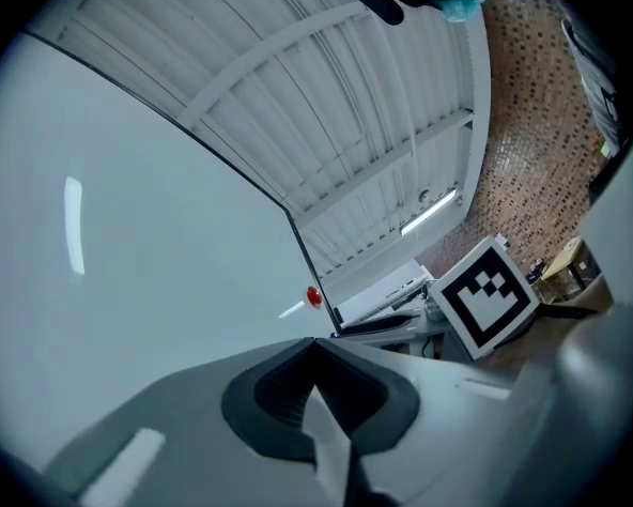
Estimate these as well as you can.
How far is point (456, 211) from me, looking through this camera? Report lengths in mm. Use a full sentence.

Relative to the camera, point (456, 211) sits at a depth of 2704 millimetres.

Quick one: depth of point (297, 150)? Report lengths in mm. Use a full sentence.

Looking through the camera, point (297, 150) is about 1358 millimetres away.

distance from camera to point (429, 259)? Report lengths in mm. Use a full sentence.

The distance from the camera to point (429, 259) is 5027 millimetres.

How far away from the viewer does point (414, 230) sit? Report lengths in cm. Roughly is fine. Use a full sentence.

Point (414, 230) appears at a camera distance of 293 centimetres.

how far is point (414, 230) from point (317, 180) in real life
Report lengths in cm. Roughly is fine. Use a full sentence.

Measured in 3D, the distance from point (317, 180) to point (414, 230) is 232 centimetres.

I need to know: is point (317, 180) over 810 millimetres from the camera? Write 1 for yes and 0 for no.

1

